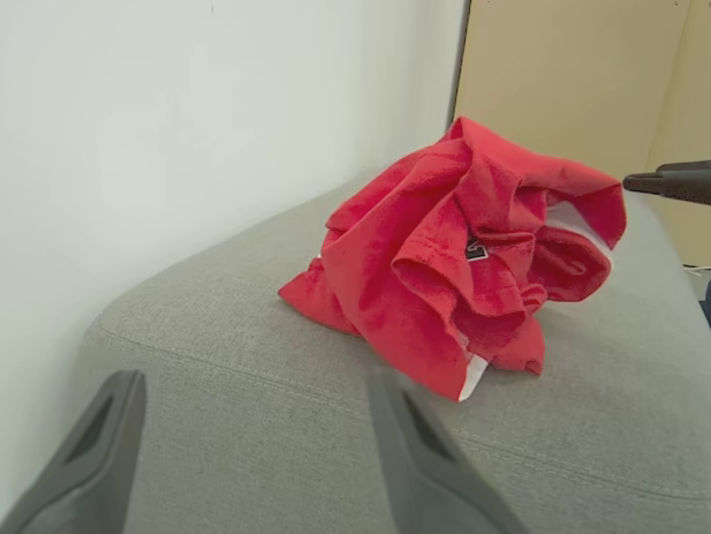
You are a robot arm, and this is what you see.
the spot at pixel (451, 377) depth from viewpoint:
342 millimeters
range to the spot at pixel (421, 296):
338 millimeters
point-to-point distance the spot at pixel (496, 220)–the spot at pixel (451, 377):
95 millimeters
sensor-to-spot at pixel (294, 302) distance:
415 millimeters
